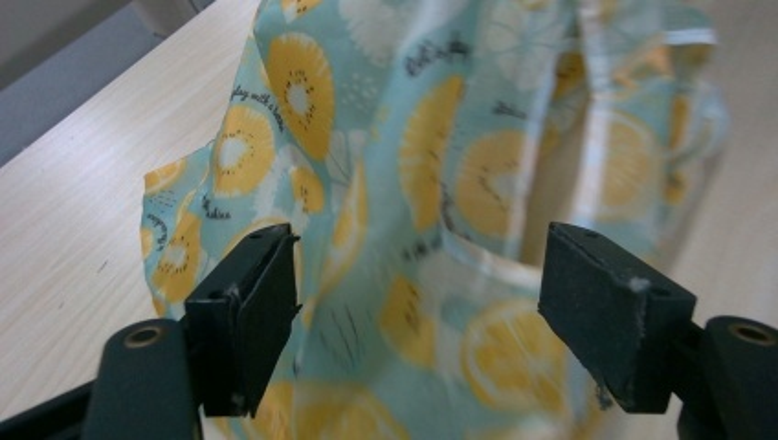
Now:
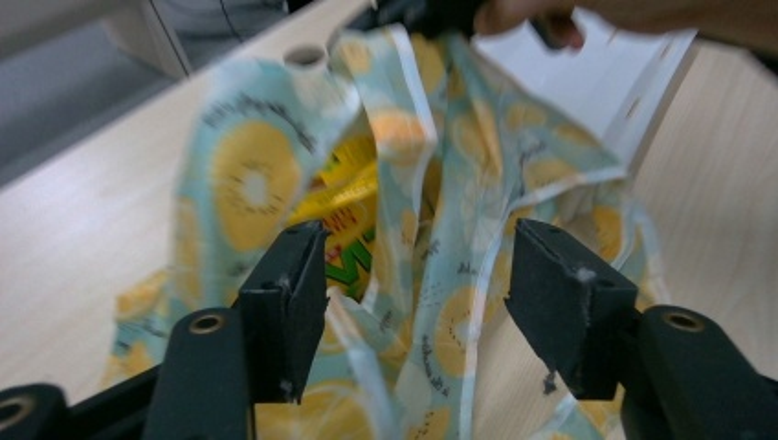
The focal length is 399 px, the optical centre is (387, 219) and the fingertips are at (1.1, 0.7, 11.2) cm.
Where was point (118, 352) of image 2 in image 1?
[149, 225]
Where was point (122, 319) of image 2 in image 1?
[149, 194]
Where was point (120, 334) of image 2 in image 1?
[148, 208]
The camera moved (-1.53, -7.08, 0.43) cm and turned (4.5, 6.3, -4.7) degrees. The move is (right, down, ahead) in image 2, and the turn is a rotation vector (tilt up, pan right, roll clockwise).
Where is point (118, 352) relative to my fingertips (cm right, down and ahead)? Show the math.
Same point in image 1: (149, 225)
Lens distortion: small
Without the rotation = (149, 225) rotated by (-4.5, -6.3, 4.7) degrees = (83, 235)
Disparity in y = 235 - 352 = -117 px
Pixels from centre = 235 - 219 = 16 px
Depth = (focal length * move down - pixels from centre * move ahead) / disparity = (399 * (-7.08) - 16 * 0.43) / (-117) = (-2824.92 - 6.88) / (-117) = -2831.8 / (-117) = 24.2 cm
Right of the camera ≈ -16.5 cm
Down from the camera ≈ 8.2 cm
Offset = (right, down, depth) - fingertips = (-16.5, 8.2, 24.2) - (1.1, 0.7, 11.2) = (-17.6, 7.5, 13.0) cm
Between the fingers? no
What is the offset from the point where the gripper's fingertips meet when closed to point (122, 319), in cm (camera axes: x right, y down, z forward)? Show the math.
Same point in image 1: (149, 194)
Lens distortion: small
Without the rotation = (149, 194) rotated by (-4.5, -6.3, 4.7) degrees = (88, 202)
Disparity in y = 202 - 319 = -117 px
Pixels from centre = 202 - 219 = -17 px
Depth = (focal length * move down - pixels from centre * move ahead) / disparity = (399 * (-7.08) - (-17) * 0.43) / (-117) = (-2824.92 - (-7.31)) / (-117) = -2817.61 / (-117) = 24.1 cm
Right of the camera ≈ -16.3 cm
Down from the camera ≈ 6.1 cm
Offset = (right, down, depth) - fingertips = (-16.3, 6.1, 24.1) - (1.1, 0.7, 11.2) = (-17.4, 5.4, 12.9) cm
Between the fingers? no
